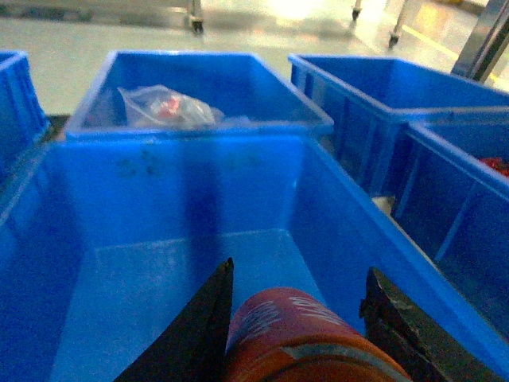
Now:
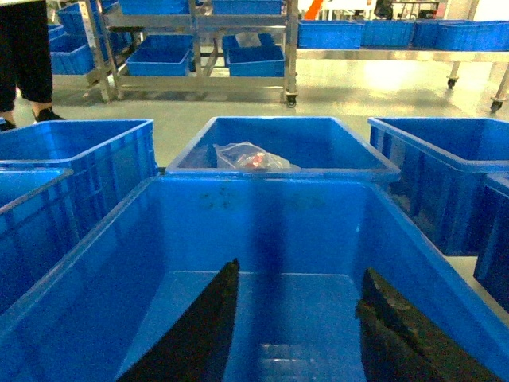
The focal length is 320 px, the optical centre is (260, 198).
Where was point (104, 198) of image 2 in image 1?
out of view
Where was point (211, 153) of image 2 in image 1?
[117, 99]
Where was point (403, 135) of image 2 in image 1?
[328, 78]
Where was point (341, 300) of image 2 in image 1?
[282, 256]
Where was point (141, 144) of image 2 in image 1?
[16, 87]
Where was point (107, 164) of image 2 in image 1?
out of view
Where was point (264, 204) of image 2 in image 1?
[195, 167]
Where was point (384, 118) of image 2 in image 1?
[306, 57]
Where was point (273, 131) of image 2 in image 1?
[187, 70]
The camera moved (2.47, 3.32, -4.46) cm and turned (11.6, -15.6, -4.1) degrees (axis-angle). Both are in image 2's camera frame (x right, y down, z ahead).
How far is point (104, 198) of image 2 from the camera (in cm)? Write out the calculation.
Same point in image 1: out of view, so can't triangulate
Depth by eye ≈ 62.6 cm
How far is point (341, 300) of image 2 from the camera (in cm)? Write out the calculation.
Same point in image 1: (282, 256)
Lens distortion: small
Corrected for the turn = (282, 256) rotated by (-11.6, 15.6, 4.1) degrees = (371, 338)
Parallax in y = 338 - 300 = 38 px
Pixels from centre = 338 - 198 = 140 px
Depth = (focal length × move down - pixels from centre × move ahead) / parallax = (320 × 3.32 - 140 × (-4.46)) / 38 = (1062.4 - (-624.4)) / 38 = 1686.8 / 38 = 44.4 cm
